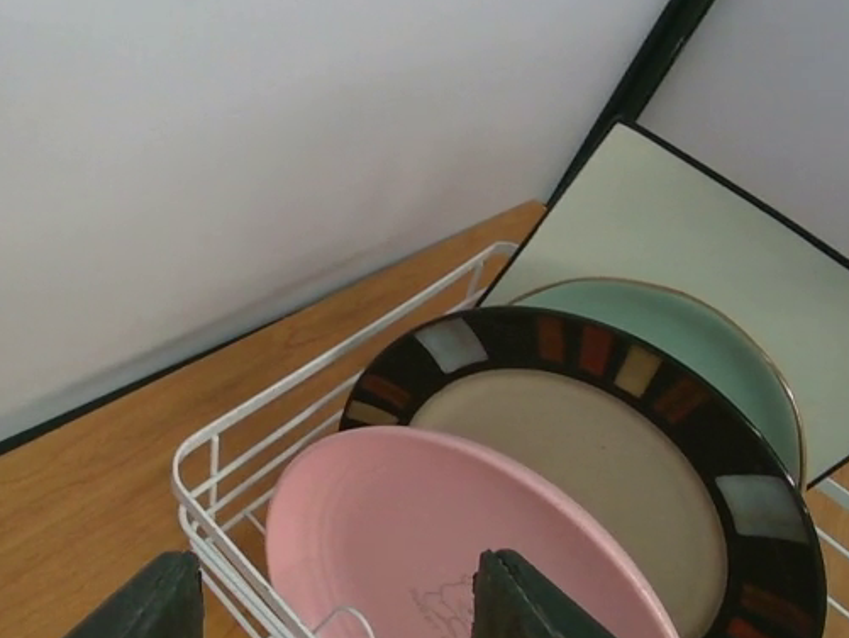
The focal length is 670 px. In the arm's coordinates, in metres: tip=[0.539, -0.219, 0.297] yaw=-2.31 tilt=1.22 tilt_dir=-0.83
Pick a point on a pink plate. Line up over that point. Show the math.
Pink plate: at (383, 513)
Spot straight below the gripper: below the image
Gap right in the image ≈ 0.062 m
Gap up in the image ≈ 0.113 m
Image right, in the arm's axes = (cos(yaw), sin(yaw)) = (cos(-2.31), sin(-2.31)) = (-0.674, -0.739)
Image up, in the arm's axes = (-sin(yaw), cos(yaw)) = (0.739, -0.674)
Move = gap right × image right + gap up × image up = 0.062 × (-0.674, -0.739) + 0.113 × (0.739, -0.674) = (0.042, -0.122) m
Target = tip + move = (0.539, -0.219) + (0.042, -0.122) = (0.581, -0.341) m
Distance to move = √(0.042² + (-0.122)²) = 0.129 m
Lined up already (within 0.02 m)? 0.129 ≥ 0.02, so no
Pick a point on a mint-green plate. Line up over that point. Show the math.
Mint-green plate: at (683, 326)
Spot straight below the gripper: below the image
Gap right in the image ≈ 0.214 m
Gap up in the image ≈ 0.213 m
Image right, in the arm's axes = (cos(yaw), sin(yaw)) = (cos(-2.31), sin(-2.31)) = (-0.674, -0.739)
Image up, in the arm's axes = (-sin(yaw), cos(yaw)) = (0.739, -0.674)
Move = gap right × image right + gap up × image up = 0.214 × (-0.674, -0.739) + 0.213 × (0.739, -0.674) = (0.013, -0.302) m
Target = tip + move = (0.539, -0.219) + (0.013, -0.302) = (0.552, -0.521) m
Distance to move = √(0.013² + (-0.302)²) = 0.302 m
Lined up already (within 0.02 m)? 0.302 ≥ 0.02, so no
